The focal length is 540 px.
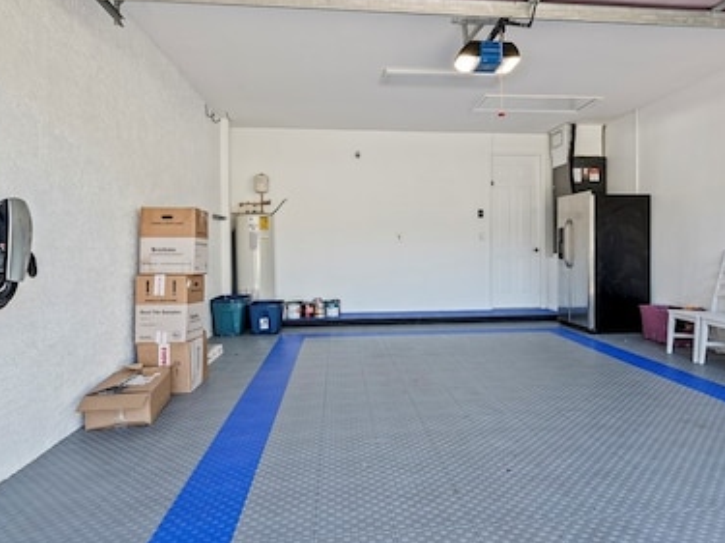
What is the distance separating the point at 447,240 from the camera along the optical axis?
831 centimetres

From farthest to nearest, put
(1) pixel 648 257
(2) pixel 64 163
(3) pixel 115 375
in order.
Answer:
(1) pixel 648 257 > (3) pixel 115 375 > (2) pixel 64 163

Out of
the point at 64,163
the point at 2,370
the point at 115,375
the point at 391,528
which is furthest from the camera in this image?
the point at 115,375

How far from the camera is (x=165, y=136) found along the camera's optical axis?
16.5 ft

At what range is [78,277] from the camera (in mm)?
3396

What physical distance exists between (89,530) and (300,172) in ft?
20.9

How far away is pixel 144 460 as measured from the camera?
294cm

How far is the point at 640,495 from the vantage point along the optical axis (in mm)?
2329

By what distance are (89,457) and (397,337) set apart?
4.10 metres

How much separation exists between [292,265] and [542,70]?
4.55m

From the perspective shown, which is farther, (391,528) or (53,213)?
(53,213)

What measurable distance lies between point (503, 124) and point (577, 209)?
1679 mm

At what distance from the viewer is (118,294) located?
3.97m

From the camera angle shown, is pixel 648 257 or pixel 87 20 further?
pixel 648 257

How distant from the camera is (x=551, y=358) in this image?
5.17 m

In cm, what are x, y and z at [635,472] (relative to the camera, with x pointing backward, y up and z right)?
(-257, -98, 134)

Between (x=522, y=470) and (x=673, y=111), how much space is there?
5232 millimetres

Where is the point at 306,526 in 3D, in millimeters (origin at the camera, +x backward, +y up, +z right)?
(-2212, -1011, -212)

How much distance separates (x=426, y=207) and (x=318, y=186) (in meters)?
1.67

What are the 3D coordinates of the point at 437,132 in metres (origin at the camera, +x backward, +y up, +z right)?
(-8.11, 2.12, 1.17)

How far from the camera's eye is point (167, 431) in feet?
11.1

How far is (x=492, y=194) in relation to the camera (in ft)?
27.2

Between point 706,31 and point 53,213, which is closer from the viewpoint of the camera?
point 53,213
